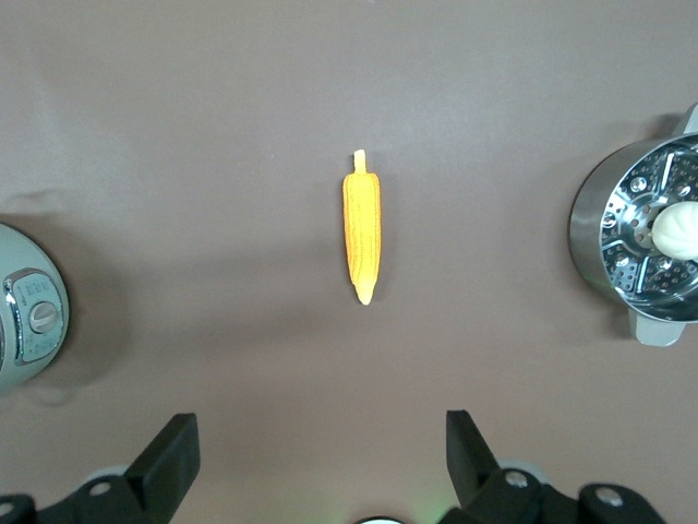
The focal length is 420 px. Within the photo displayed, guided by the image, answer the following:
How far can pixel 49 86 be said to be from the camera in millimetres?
564

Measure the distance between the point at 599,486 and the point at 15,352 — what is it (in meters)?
0.62

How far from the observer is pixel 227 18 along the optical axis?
544 mm

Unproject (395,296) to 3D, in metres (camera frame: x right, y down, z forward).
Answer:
(0.063, 0.047, 0.611)

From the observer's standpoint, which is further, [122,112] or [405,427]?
[405,427]

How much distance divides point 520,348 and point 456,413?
1.750ft

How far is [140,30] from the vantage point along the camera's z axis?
548 millimetres

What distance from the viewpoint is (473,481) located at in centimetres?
11.6

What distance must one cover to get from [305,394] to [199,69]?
48.4 cm

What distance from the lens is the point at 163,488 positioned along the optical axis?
0.12 metres

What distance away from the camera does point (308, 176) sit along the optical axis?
0.58m

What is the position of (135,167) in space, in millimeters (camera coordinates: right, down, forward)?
(-300, -134, 582)

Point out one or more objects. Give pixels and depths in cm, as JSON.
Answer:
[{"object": "corn", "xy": [363, 227], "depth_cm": 54.4}]

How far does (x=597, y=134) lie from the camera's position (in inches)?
22.22

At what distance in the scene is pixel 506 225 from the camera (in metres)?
0.59

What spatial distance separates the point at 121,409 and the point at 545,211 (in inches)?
27.55

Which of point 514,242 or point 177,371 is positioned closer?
point 514,242

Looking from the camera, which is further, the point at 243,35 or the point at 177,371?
the point at 177,371
